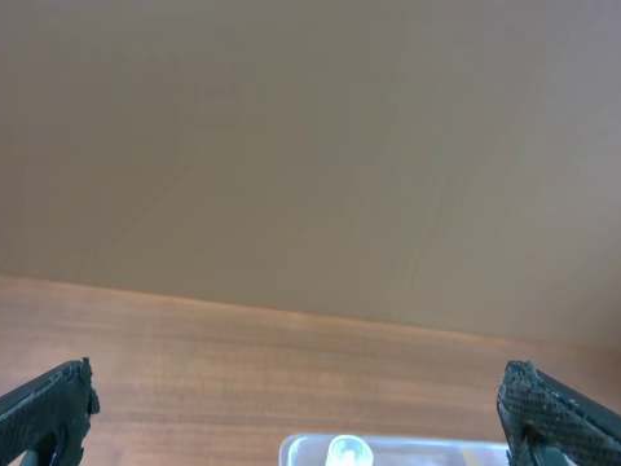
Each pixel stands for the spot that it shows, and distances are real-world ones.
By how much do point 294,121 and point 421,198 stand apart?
21.5 centimetres

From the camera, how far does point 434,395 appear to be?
57.0cm

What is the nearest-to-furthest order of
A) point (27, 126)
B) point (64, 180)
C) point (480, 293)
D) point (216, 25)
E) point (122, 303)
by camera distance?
point (216, 25) < point (27, 126) < point (64, 180) < point (122, 303) < point (480, 293)

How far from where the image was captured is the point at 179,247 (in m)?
0.62

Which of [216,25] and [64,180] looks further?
[64,180]

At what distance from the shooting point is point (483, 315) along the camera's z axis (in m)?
0.71

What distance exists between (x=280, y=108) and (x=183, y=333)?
1.097 feet

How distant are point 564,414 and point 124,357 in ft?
1.76

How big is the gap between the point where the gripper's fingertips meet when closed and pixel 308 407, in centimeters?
44.6

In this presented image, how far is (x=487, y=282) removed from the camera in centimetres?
68.5

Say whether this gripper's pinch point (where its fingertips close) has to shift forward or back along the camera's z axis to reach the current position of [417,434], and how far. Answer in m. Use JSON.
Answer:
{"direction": "forward", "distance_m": 0.404}

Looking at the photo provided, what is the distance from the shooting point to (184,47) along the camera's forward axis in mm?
501

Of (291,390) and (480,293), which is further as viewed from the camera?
(480,293)

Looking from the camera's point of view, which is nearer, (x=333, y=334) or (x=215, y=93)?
(x=215, y=93)

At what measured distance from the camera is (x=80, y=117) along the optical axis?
52.9 cm

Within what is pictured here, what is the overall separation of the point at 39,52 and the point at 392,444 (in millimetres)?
580

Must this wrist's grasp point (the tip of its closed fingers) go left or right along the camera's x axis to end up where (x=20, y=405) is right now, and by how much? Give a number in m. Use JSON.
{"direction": "left", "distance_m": 0.046}

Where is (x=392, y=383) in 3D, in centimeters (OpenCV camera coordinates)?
(11.2, 20.6, 57.4)

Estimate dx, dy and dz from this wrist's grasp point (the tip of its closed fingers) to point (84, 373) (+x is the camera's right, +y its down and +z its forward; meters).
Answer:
(-0.046, -0.003, -0.005)

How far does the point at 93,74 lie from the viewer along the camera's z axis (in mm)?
508

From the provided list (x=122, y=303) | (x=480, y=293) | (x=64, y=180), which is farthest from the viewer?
(x=480, y=293)

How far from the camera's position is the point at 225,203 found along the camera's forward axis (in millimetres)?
594

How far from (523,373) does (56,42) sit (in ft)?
1.93

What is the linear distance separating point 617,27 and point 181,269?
2.184ft

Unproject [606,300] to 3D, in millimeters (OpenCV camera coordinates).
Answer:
(503, 116, 721)

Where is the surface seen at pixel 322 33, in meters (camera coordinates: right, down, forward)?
(0.015, -0.242, 0.507)

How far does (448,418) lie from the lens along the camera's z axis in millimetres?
536
